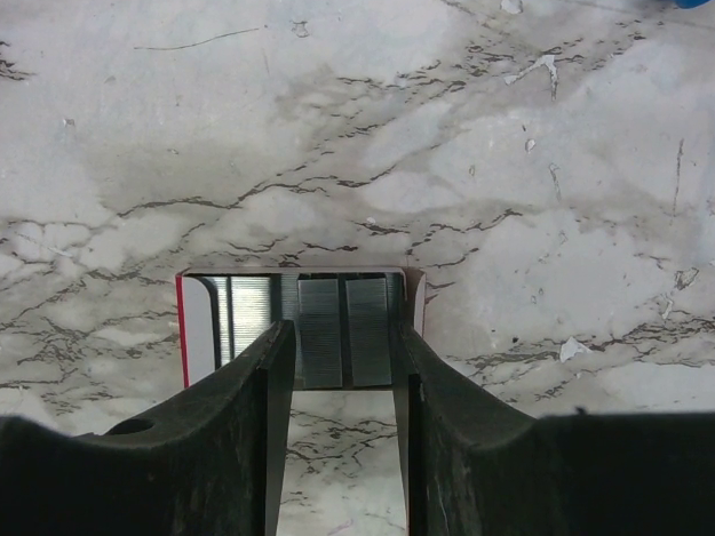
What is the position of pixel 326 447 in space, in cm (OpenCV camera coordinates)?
(-1.1, 6.3, 17.3)

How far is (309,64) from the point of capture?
0.467 feet

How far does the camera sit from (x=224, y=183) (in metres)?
0.150

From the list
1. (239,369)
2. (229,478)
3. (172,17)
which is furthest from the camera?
(172,17)

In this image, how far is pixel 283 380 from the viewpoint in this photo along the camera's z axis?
0.122 meters

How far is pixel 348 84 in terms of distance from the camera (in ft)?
0.472

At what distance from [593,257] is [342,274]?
8.0cm

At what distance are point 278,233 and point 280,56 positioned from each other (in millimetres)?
52

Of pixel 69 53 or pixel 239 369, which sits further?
pixel 69 53

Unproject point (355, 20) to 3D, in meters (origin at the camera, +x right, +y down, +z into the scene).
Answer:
(-0.001, -0.070, 0.140)

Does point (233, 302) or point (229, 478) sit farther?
point (233, 302)

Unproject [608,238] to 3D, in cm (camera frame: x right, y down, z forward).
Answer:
(8.0, -0.9, 15.6)

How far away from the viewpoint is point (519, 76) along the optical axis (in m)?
0.144

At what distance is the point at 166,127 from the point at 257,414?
0.095 meters

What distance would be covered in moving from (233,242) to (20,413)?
0.097 metres

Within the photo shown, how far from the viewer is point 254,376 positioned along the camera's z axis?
3.89 inches

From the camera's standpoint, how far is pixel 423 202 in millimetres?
153

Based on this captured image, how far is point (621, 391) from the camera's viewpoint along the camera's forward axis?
0.170m

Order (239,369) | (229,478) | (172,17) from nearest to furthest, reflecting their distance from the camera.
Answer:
(229,478)
(239,369)
(172,17)

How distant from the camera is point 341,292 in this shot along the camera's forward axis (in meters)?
0.151

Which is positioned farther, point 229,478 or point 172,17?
point 172,17

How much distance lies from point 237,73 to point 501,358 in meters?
0.122

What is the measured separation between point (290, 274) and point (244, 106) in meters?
0.051
